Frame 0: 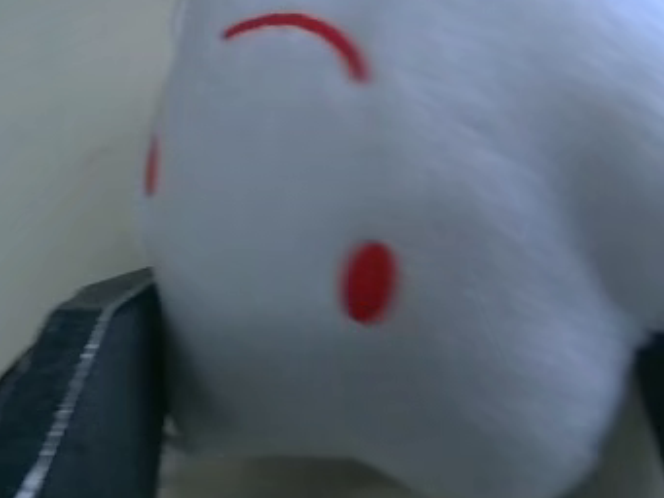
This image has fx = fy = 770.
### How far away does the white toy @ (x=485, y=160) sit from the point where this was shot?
about 2.8 inches

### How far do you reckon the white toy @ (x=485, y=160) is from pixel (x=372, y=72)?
about 0.6 inches

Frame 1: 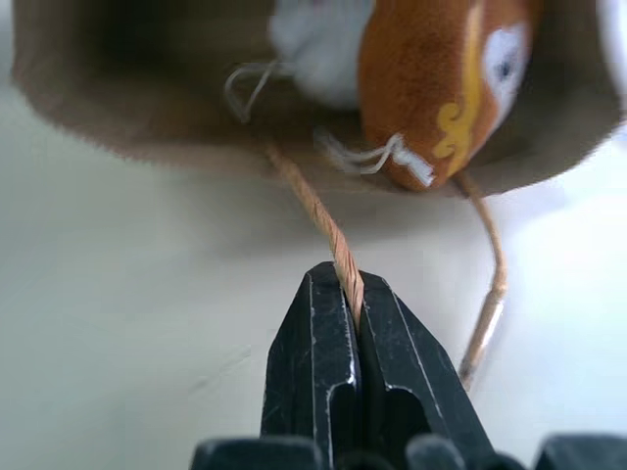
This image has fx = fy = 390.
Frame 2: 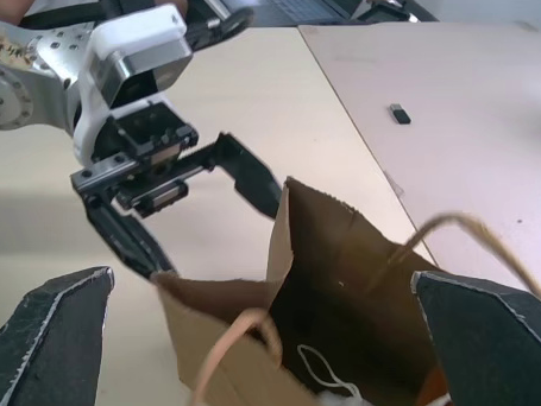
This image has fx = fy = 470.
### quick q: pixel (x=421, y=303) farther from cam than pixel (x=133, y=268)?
no

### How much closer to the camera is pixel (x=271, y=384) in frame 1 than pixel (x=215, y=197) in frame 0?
0.9 inches

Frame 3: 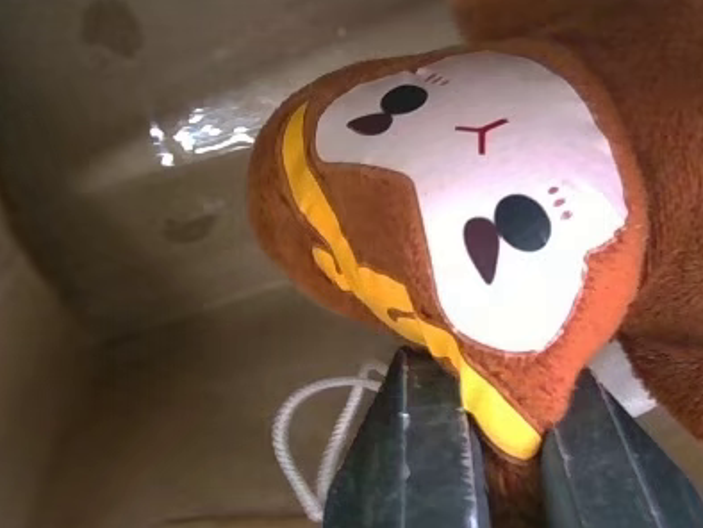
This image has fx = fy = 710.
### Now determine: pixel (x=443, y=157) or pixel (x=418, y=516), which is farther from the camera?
pixel (x=443, y=157)

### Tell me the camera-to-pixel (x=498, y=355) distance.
about 3.0 inches

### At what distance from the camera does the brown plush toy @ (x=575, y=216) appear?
about 3.2 inches

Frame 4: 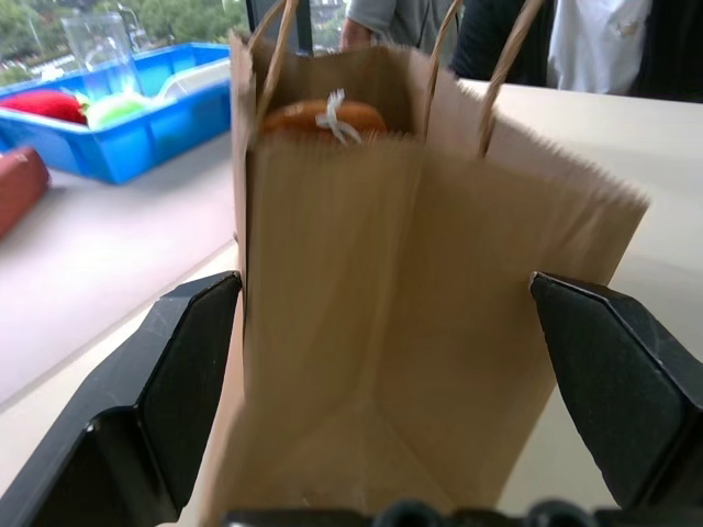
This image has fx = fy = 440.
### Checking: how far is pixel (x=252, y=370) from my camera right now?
about 4.3 inches

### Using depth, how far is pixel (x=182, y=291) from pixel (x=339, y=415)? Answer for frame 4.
about 3.1 inches

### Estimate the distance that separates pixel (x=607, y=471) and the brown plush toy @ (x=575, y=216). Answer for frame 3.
about 1.2 inches

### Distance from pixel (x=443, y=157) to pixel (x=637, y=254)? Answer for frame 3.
about 1.1 inches

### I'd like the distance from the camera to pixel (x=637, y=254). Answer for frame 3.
about 3.3 inches

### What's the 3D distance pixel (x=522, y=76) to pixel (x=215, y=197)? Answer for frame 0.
about 1.4 inches

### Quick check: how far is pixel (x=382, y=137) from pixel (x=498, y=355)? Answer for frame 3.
about 1.4 inches

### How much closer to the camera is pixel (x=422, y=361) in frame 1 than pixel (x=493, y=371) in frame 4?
2.0 inches

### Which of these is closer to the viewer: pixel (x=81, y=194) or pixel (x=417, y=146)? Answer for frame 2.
pixel (x=81, y=194)

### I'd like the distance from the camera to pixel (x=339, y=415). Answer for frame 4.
about 5.6 inches

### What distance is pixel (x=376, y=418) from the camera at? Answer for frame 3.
about 3.1 inches

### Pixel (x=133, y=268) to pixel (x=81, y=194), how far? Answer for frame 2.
about 1.7 inches

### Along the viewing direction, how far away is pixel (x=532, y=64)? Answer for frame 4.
about 32.3 inches

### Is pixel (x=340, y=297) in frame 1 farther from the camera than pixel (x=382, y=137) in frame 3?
no

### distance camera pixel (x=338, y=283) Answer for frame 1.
about 3.0 inches

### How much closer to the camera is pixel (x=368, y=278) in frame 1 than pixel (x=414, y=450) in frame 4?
2.4 inches

